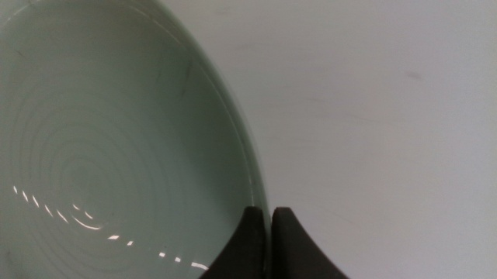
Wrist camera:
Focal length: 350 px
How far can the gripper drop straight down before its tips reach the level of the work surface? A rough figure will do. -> Approximately 14 cm
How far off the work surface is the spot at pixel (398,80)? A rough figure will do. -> Approximately 0 cm
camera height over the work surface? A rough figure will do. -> Approximately 25 cm
